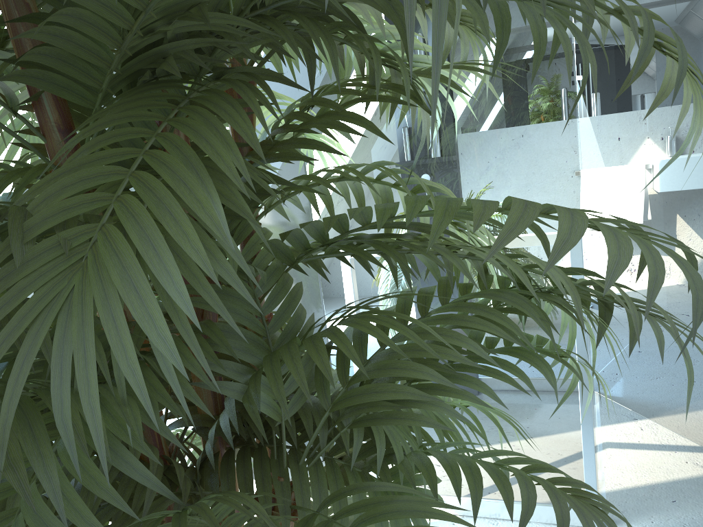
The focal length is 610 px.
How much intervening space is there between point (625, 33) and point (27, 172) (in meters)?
0.56

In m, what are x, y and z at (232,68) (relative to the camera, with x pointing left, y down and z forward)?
(0.11, -0.17, 0.55)

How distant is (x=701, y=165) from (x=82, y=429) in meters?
2.03

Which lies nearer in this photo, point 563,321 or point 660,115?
point 563,321

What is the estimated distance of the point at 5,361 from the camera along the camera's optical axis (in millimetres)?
471

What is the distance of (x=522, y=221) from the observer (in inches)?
13.8

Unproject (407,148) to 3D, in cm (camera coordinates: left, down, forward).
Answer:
(-16, -32, 170)

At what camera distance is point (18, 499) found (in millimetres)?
496

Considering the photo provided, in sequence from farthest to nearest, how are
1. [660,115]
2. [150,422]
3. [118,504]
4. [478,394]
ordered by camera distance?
[660,115], [478,394], [150,422], [118,504]

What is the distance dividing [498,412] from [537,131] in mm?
1055

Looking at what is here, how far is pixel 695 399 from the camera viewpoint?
207cm

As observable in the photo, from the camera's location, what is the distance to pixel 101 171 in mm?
361

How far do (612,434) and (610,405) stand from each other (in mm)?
263

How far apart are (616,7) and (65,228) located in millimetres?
494

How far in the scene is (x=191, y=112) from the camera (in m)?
0.43

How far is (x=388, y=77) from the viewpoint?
26.8 inches

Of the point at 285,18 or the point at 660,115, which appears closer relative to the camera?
the point at 285,18

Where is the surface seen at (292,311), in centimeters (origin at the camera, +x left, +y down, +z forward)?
(6, 5, 58)

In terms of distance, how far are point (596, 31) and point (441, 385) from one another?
213 centimetres

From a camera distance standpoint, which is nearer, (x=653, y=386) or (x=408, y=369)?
(x=408, y=369)

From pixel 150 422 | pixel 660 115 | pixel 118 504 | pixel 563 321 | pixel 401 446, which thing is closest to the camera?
pixel 118 504

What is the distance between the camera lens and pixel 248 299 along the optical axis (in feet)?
1.29

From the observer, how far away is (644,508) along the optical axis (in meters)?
1.78
